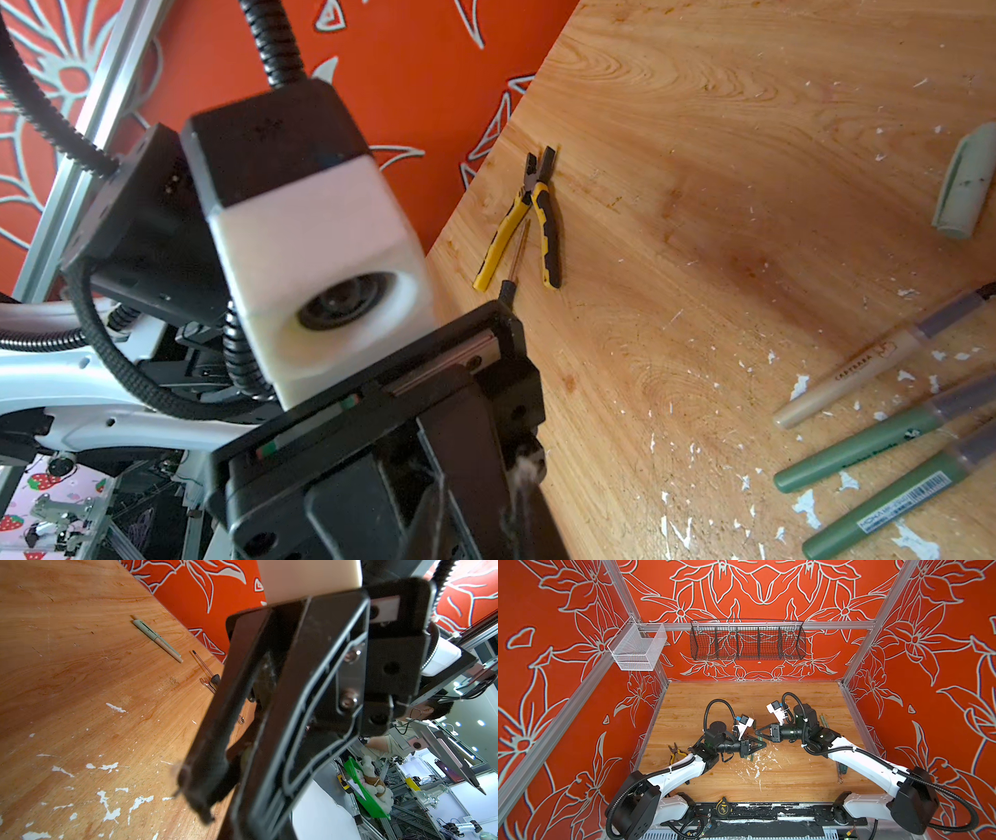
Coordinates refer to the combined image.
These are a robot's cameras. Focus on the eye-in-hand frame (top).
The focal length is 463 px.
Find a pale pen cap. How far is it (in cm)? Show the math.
Location: (969, 179)
Opposite edges: (948, 236), (989, 123)
Size in pixels = √((989 - 948)² + (236 - 123)²) = 120 px
Real size ≈ 5.9 cm
Distance from the camera = focal length × real size / size in pixels = 463 × 5.9 / 120 = 22.8 cm
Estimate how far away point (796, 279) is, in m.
0.292
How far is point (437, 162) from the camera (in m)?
0.697
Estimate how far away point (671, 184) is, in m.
0.394
